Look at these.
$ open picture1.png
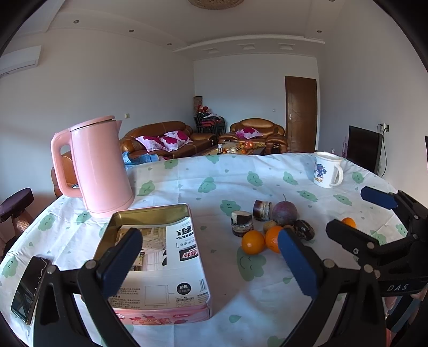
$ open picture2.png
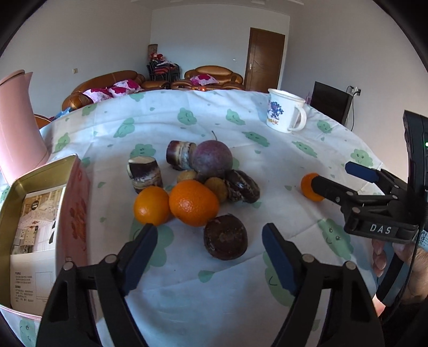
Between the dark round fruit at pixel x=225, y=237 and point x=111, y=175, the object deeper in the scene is point x=111, y=175.
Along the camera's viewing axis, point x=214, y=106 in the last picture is 0.39 meters out.
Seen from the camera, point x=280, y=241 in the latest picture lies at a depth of 0.08 meters.
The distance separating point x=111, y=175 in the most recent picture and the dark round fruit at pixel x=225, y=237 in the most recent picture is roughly 0.18 meters.
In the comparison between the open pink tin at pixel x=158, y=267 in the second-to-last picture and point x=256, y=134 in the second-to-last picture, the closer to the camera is the open pink tin at pixel x=158, y=267 in the second-to-last picture.
